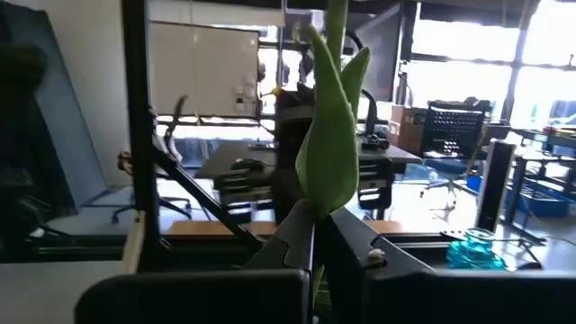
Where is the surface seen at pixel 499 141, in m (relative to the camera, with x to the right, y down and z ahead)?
(1.573, -0.169, 2.228)

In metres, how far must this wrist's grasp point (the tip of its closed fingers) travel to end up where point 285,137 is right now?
0.214

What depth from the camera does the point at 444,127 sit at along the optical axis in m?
2.345

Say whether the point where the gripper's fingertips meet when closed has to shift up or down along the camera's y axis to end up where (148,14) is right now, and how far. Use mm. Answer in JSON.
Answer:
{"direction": "up", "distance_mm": 284}

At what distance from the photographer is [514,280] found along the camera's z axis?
0.115 feet

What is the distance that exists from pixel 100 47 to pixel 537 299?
3713mm

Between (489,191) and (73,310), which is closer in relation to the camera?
(73,310)

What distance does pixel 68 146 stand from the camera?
2853 millimetres

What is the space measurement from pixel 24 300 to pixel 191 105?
2.982 metres

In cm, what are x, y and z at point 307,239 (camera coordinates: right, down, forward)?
(0.3, 1.9, 7.2)

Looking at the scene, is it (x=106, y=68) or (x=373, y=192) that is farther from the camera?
(x=106, y=68)

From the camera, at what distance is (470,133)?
2397 millimetres

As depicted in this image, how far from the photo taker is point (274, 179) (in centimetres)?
27.8

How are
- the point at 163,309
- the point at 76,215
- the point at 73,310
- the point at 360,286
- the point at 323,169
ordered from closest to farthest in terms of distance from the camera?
the point at 163,309
the point at 360,286
the point at 323,169
the point at 73,310
the point at 76,215

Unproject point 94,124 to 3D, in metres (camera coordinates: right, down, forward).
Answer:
(-2.171, -0.424, 3.135)

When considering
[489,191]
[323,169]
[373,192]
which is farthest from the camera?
[489,191]

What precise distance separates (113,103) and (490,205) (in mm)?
3716

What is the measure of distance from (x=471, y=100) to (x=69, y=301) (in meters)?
2.632

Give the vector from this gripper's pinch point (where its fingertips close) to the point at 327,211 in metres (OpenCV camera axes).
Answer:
(0.000, -0.003, -0.017)

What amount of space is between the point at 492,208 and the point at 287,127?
2.592 m

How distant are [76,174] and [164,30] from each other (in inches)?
67.62

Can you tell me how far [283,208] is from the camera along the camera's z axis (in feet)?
0.903

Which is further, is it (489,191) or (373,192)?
(489,191)

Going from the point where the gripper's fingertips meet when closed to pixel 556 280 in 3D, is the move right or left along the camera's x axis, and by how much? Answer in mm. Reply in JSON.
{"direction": "right", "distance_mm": 21}

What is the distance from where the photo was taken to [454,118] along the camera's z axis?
2332 millimetres

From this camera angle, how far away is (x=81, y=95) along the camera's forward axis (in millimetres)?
3044

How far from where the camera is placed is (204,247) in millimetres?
630
